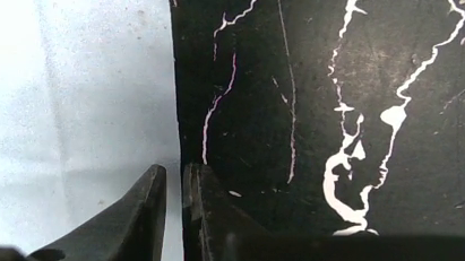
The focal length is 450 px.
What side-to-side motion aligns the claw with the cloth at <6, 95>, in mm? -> 57 millimetres left
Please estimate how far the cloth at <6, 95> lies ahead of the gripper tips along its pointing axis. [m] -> 0.02 metres
